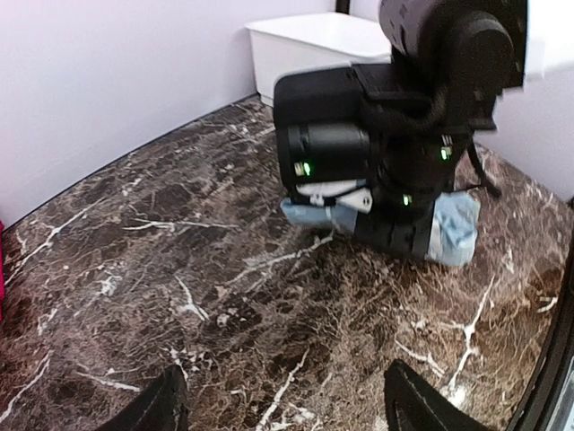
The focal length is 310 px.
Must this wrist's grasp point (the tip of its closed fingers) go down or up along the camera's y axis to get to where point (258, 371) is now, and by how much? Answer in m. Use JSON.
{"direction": "down", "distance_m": 0.103}

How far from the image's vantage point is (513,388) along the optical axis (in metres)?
0.247

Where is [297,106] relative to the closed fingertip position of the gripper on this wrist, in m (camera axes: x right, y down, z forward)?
(0.007, -0.111, 0.061)

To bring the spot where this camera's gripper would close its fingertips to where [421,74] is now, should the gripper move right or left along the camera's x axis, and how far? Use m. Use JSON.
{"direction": "right", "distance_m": 0.068}

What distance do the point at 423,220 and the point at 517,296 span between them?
0.246m

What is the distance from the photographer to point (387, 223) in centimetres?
24.7

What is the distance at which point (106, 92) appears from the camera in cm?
45.0

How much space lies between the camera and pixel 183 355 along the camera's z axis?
0.294m

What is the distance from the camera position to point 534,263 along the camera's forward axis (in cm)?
35.8

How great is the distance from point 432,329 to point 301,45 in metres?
0.462

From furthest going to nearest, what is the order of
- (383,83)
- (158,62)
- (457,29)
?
(158,62) → (383,83) → (457,29)

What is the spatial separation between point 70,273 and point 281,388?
31.5cm

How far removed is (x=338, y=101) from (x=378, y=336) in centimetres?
25.9

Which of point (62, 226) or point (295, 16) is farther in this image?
point (295, 16)

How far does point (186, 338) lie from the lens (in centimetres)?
30.7

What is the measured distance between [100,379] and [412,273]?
392 millimetres

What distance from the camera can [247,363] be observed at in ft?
0.955

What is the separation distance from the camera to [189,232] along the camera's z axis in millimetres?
403

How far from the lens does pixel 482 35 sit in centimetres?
9.5

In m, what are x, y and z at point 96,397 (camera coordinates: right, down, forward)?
(-0.198, 0.196, 0.253)

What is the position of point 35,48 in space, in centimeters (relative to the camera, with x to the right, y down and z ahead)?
(-37.2, -25.7, 31.6)

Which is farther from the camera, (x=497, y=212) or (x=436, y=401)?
(x=497, y=212)

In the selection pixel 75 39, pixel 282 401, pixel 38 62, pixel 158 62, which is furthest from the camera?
pixel 158 62

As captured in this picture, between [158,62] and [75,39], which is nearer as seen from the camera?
[75,39]

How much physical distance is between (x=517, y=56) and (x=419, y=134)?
0.072 meters

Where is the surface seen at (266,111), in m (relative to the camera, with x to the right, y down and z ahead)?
(-0.025, -0.215, 0.608)

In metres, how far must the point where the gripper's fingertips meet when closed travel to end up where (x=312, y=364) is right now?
0.223
